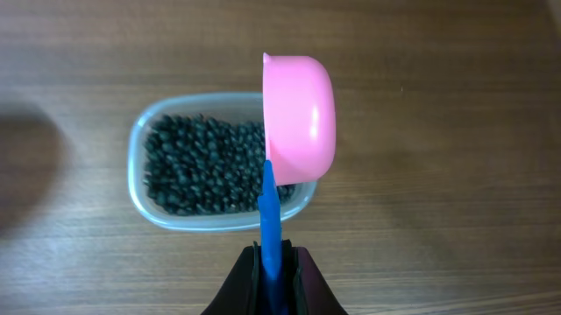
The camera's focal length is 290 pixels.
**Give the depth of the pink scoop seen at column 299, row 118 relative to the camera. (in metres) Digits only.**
0.13

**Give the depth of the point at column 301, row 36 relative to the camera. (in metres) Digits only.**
0.37

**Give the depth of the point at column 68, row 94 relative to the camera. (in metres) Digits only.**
0.32

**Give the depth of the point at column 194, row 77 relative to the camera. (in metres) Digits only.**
0.34

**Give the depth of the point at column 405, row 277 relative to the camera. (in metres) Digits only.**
0.31

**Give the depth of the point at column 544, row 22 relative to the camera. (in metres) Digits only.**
0.41

